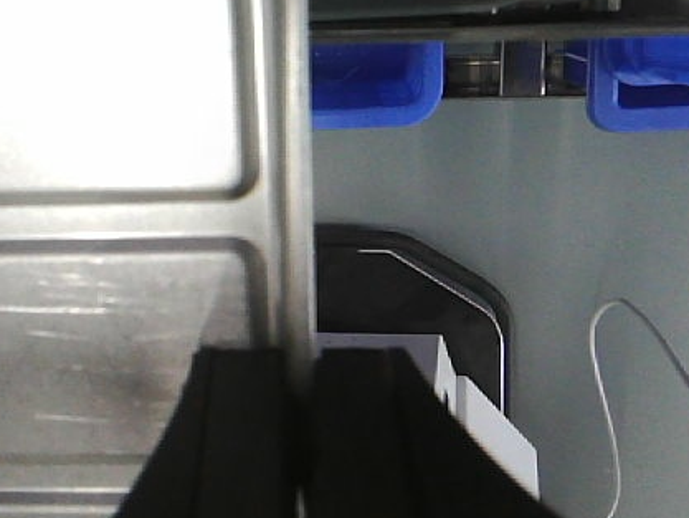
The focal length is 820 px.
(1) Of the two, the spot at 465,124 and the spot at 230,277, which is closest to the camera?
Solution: the spot at 230,277
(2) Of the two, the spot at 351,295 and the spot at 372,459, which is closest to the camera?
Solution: the spot at 372,459
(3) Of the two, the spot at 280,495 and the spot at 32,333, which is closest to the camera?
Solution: the spot at 280,495
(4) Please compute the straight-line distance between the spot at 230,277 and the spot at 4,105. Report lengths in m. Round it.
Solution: 0.04 metres
